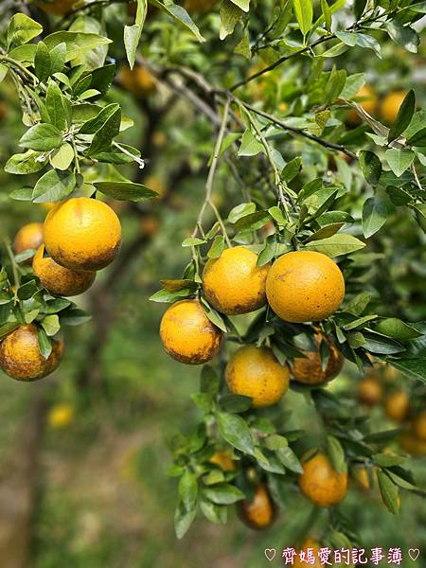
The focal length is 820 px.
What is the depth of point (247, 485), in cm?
92.8
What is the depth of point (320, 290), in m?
0.69
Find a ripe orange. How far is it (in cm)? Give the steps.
Pixel: (304, 287)
Endpoints: (266, 289), (344, 284)
Apparent size = sqrt((344 - 266)^2 + (289 - 284)^2) = 78 px
Actual size: about 6.6 cm
Depth = focal length * actual size / apparent size = 820 * 6.6 / 78 = 69.4 cm
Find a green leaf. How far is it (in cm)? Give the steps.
Pixel: (75, 43)
Endpoints: (44, 43), (110, 43)
Apparent size = 110 - 44 = 66 px
Actual size: about 6.0 cm
Depth = focal length * actual size / apparent size = 820 * 6.0 / 66 = 74.5 cm
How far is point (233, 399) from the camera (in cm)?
82.3
